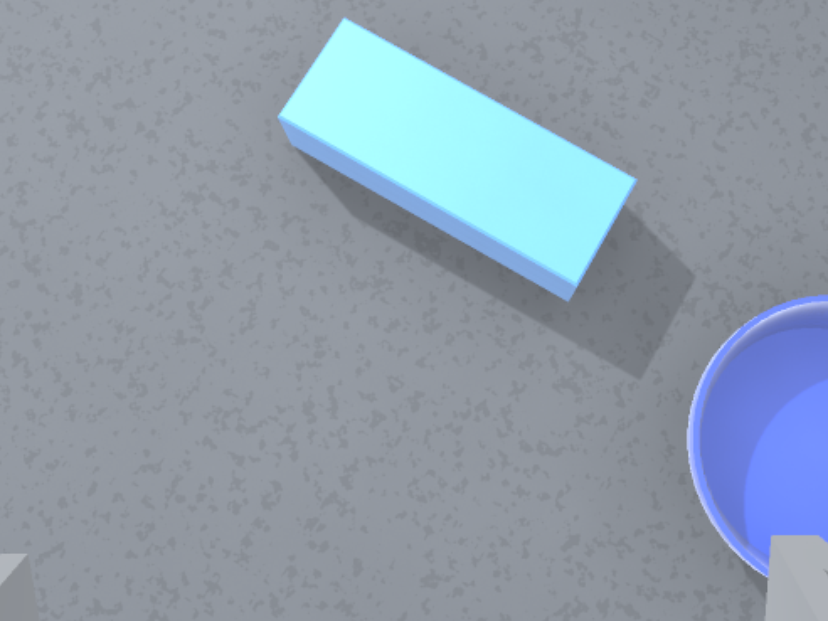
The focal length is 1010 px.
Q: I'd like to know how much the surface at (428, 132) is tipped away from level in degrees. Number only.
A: 0
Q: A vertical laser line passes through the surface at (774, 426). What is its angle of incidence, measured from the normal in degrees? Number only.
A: 0
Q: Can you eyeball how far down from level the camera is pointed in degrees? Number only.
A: 80
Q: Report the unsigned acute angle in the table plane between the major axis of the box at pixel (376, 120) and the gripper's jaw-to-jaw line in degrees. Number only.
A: 31
